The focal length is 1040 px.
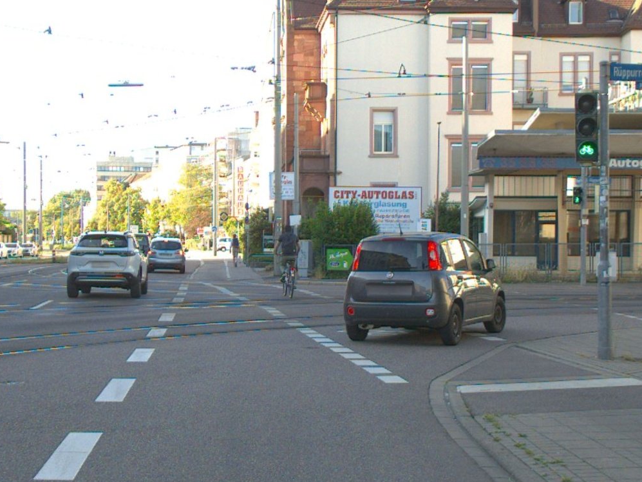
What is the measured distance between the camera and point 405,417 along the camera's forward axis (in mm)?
8740

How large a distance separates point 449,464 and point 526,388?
3.45 metres

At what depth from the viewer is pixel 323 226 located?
39.6 metres

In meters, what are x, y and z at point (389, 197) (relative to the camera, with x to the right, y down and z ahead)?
(3.19, -1.91, 48.70)

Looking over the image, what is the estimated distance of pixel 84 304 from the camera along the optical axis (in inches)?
918

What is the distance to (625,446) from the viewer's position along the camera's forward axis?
290 inches

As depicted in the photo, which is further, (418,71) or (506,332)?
(418,71)

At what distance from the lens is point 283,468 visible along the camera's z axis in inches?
265

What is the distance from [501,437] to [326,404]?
1.89 m

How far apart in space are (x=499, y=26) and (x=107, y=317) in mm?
41236

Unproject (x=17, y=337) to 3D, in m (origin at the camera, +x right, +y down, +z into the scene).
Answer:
(-4.53, 1.38, 15.25)

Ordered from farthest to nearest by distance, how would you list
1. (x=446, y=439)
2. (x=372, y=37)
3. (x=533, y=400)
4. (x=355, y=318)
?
(x=372, y=37), (x=355, y=318), (x=533, y=400), (x=446, y=439)

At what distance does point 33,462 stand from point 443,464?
106 inches

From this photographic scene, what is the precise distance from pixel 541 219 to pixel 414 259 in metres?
38.4

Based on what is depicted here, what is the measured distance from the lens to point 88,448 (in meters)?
7.25

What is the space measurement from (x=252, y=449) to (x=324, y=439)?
63 centimetres

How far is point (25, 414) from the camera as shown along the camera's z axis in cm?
857

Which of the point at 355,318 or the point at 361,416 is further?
the point at 355,318

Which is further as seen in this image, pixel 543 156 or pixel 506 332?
pixel 543 156

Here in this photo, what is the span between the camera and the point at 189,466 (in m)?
6.73

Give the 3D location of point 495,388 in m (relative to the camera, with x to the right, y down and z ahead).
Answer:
(1.71, 1.38, 10.32)

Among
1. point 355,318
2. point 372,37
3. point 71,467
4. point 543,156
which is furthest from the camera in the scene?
point 372,37

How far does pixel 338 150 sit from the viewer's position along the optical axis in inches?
2199
